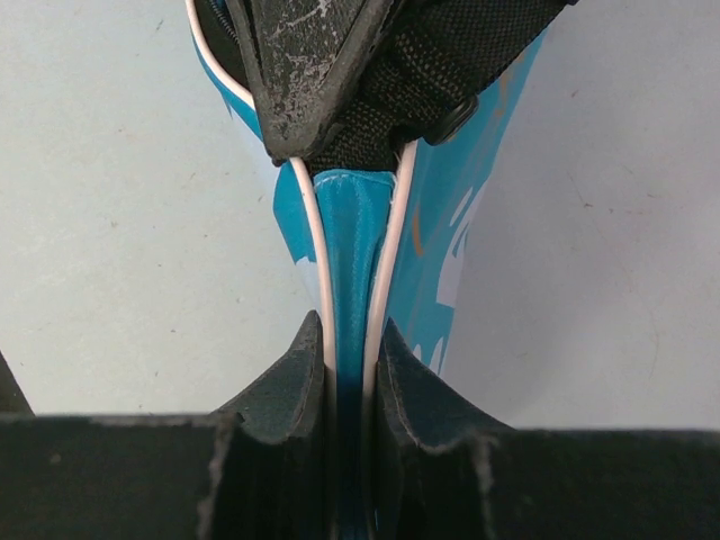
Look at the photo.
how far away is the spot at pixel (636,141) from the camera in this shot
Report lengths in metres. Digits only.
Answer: 0.383
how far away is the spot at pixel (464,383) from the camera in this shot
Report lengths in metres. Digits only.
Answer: 0.335
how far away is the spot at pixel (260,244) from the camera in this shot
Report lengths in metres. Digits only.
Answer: 0.314
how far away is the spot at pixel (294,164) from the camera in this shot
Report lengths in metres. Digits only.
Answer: 0.101
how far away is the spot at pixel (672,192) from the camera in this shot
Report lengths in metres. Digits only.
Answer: 0.386
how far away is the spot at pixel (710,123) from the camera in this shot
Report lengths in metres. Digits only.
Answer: 0.401
